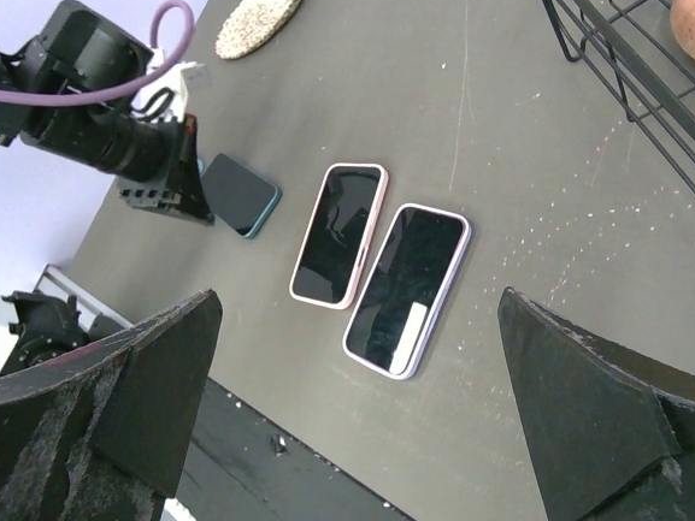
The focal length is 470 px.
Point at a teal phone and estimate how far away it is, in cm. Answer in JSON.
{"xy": [241, 196], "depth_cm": 57.8}
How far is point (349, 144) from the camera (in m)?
0.527
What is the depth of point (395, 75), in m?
0.530
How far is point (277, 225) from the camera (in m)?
0.539
